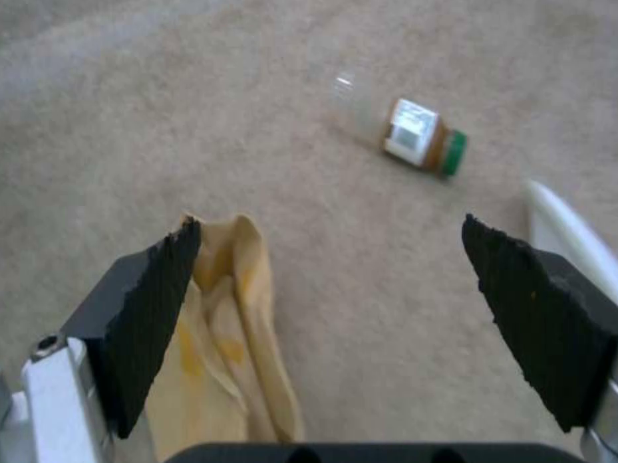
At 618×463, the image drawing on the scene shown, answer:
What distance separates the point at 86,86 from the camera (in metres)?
0.44

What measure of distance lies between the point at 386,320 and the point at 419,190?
0.14m

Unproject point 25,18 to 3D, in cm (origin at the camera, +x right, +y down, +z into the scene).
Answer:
(-45.1, -25.5, 51.2)

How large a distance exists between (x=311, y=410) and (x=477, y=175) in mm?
305

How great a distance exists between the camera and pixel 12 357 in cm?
26.2

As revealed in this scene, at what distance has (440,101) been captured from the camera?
48.4 centimetres

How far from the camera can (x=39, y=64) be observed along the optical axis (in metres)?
0.46

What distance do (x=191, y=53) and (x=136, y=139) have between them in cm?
16.2

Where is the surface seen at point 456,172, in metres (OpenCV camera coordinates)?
(0.172, -0.052, 0.377)

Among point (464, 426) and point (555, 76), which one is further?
point (555, 76)

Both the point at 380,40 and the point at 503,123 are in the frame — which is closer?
the point at 503,123

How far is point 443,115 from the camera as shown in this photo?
46.8 cm

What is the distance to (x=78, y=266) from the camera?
0.31m

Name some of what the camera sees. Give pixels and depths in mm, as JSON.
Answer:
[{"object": "bottle", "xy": [414, 130], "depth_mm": 372}]

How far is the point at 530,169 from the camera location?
42.2 cm

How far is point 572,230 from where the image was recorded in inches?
12.51

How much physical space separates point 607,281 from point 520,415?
4.77 inches

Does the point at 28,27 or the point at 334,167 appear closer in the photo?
the point at 334,167
